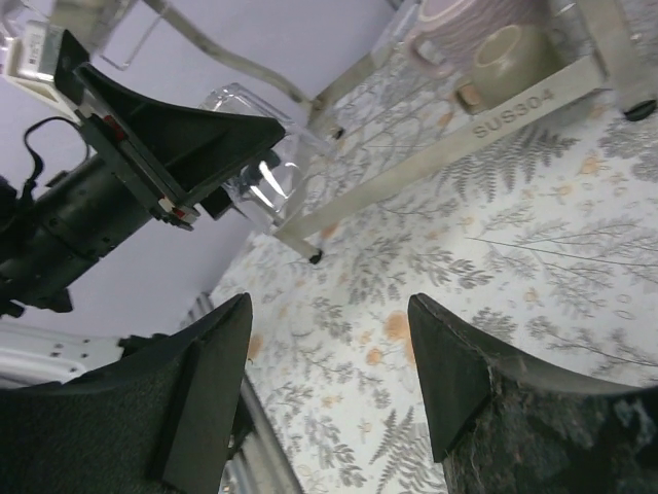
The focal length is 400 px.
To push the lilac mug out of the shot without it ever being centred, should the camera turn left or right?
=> Left.
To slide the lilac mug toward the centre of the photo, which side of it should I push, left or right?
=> Right.
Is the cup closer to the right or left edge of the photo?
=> Right.
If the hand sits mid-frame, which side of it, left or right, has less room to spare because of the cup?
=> Right.
